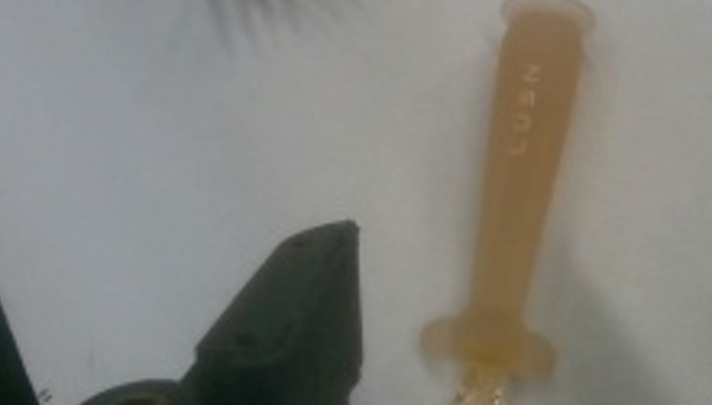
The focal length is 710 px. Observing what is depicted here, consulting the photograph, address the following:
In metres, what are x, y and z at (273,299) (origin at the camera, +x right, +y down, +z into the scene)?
(-0.009, 0.011, 0.083)

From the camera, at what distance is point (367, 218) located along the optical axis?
161mm

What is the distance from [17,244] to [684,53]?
0.162 m

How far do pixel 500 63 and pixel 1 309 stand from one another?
127 millimetres

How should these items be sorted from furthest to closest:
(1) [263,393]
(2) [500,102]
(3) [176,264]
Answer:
(3) [176,264] → (2) [500,102] → (1) [263,393]

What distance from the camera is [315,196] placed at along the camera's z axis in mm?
166

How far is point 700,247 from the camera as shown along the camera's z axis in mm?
140

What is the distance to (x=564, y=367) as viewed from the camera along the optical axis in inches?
5.55

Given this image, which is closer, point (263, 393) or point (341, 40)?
point (263, 393)

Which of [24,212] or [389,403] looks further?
[24,212]

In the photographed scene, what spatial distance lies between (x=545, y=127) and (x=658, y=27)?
0.143 ft

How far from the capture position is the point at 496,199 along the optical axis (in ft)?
0.467

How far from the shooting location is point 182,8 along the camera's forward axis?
18.9 centimetres

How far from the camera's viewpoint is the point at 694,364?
134 millimetres

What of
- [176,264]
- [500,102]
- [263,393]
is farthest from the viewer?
[176,264]

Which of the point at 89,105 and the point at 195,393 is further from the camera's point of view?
the point at 89,105

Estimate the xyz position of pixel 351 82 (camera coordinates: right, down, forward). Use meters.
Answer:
(0.000, -0.028, 0.172)

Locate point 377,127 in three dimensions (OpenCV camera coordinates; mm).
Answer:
(6, -17, 166)

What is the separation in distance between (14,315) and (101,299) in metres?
0.021

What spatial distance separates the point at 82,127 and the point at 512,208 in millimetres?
109

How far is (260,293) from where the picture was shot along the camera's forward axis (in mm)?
85

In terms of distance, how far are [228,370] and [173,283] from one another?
10.1 centimetres

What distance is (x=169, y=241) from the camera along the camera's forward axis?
0.562ft
